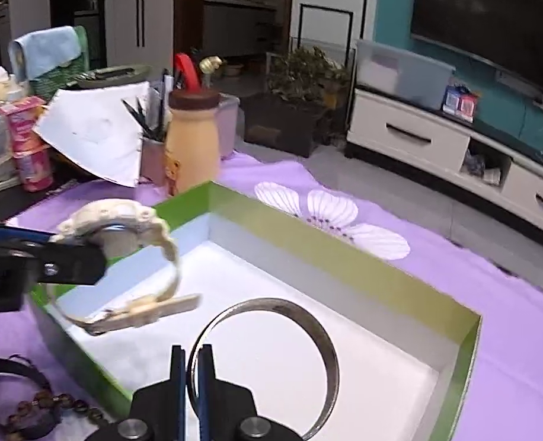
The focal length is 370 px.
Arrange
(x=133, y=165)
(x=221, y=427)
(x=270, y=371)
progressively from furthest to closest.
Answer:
(x=133, y=165)
(x=270, y=371)
(x=221, y=427)

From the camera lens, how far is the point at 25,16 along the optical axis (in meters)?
2.553

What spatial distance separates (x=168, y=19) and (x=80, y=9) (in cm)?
180.8

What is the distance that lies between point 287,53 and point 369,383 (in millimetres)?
2117

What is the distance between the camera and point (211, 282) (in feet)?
1.091

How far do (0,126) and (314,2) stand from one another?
1915 millimetres

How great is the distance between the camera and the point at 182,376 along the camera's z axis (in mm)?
97

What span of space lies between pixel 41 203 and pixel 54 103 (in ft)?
0.521

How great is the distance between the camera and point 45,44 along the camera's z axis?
19.21 inches

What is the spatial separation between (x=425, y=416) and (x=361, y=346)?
0.085 meters

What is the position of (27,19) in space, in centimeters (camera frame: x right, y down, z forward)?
(-221.2, -209.6, 259.3)

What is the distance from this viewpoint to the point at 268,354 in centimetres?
27.3

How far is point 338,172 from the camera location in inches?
68.11

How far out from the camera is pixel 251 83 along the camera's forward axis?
3.234 m

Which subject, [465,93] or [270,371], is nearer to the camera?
[270,371]

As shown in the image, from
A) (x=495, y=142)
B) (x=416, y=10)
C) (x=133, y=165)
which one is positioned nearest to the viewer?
(x=133, y=165)

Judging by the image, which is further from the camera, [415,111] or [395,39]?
[395,39]

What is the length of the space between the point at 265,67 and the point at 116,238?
3.885 meters

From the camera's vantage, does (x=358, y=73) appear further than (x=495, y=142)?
Yes

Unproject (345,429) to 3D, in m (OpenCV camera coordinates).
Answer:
(0.059, 0.144, 0.225)

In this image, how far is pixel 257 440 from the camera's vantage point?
0.071 meters

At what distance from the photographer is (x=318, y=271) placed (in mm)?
318

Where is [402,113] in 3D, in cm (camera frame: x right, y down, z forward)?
(64.6, -51.9, 163.8)
